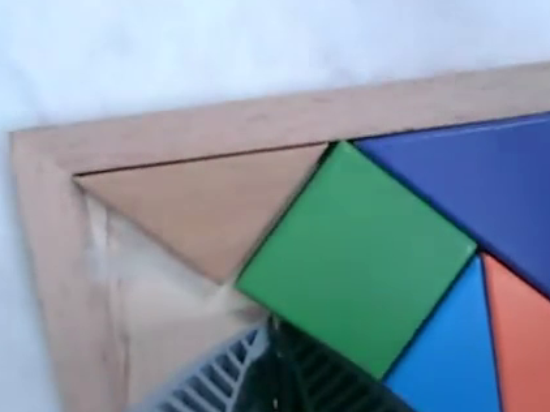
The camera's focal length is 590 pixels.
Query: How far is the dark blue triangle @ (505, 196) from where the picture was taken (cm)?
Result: About 11.9 centimetres.
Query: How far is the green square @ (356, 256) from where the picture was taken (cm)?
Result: About 11.7 centimetres.
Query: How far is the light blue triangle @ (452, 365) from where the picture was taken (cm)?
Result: About 12.1 centimetres.
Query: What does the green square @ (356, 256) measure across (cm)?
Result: About 3.5 centimetres.
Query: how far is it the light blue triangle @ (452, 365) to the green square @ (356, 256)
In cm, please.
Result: About 3.0 centimetres.
